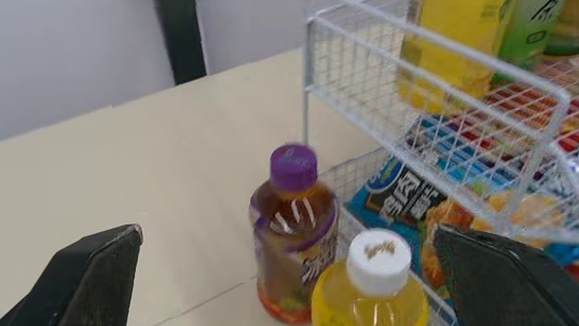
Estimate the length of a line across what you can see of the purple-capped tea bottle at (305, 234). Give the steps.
True size ≈ 5.8 cm
Endpoints: (253, 234), (338, 234)
Size in the image = 338 − 253 = 85 px
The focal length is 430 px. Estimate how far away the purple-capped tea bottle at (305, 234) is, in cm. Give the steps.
Depth = focal length × true size ÷ size in the image = 430 × 5.8 ÷ 85 = 29.3 cm
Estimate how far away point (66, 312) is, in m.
0.06
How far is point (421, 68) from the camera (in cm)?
27.3
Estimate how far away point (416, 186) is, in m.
0.34
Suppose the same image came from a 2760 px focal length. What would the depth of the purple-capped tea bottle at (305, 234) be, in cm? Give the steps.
Depth = focal length × true size ÷ size in the image = 2760 × 5.8 ÷ 85 = 188.3 cm
